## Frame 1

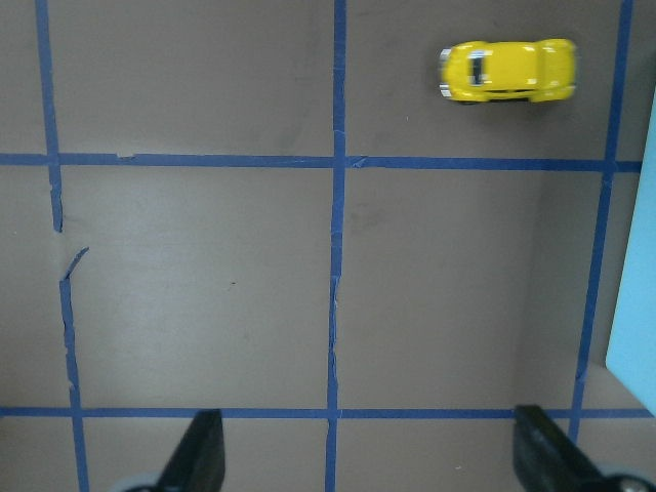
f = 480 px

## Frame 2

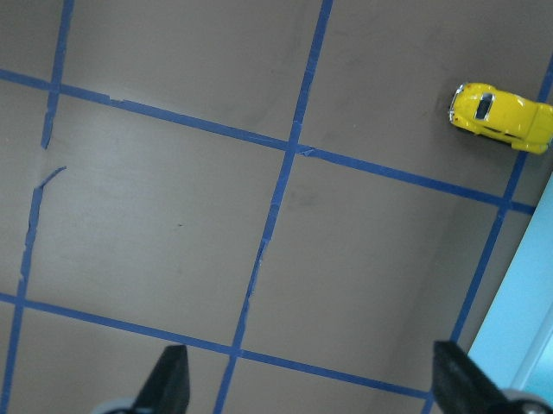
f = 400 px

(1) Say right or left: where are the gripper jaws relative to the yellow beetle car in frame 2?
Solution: left
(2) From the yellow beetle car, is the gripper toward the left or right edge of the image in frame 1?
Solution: left
